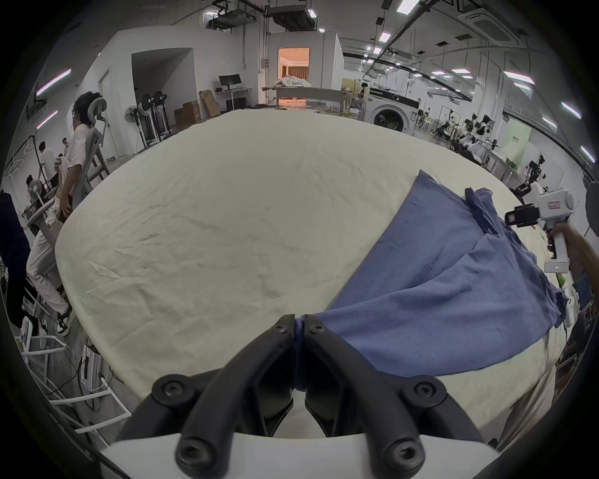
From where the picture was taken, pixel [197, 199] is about 231 millimetres away.
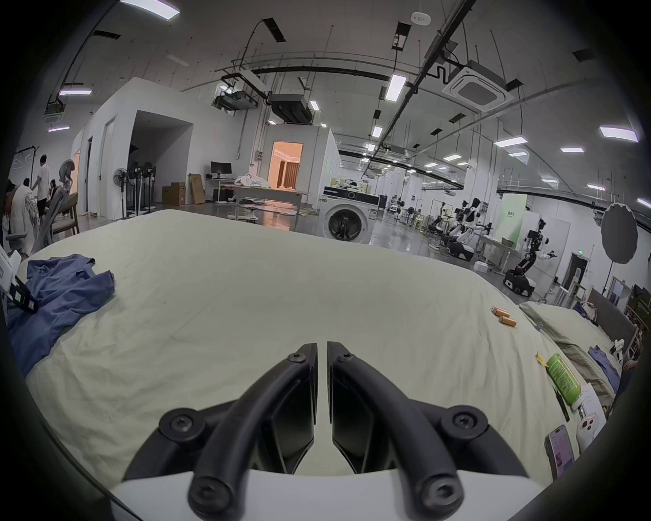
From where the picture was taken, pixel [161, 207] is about 3714 millimetres away.
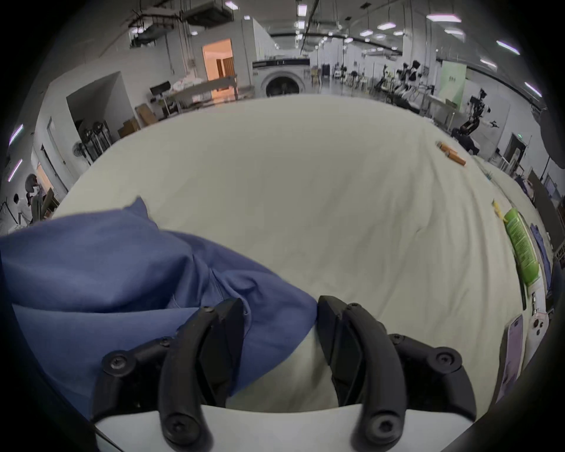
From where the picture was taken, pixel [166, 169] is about 264 millimetres away.
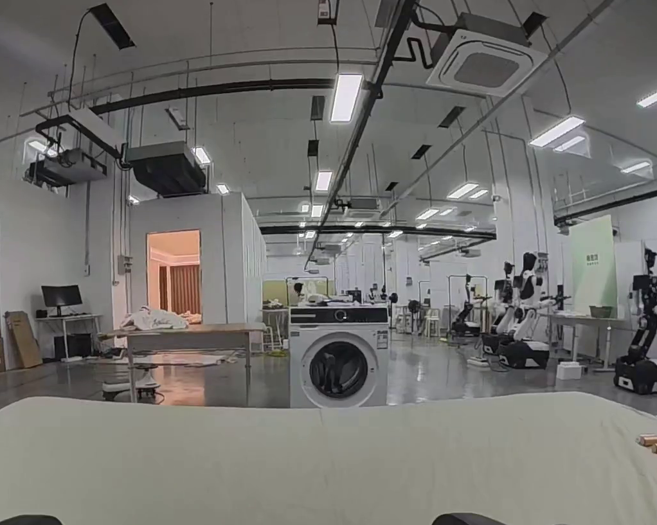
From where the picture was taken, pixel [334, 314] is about 2097 millimetres away.
